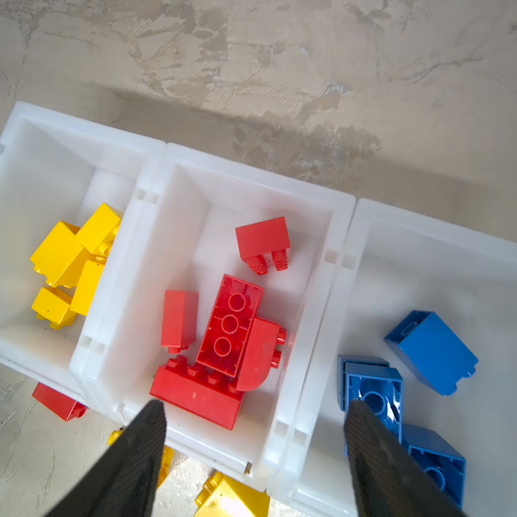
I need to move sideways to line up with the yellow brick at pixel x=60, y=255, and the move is 16 cm left.
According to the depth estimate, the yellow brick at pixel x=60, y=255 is 24 cm from the camera.
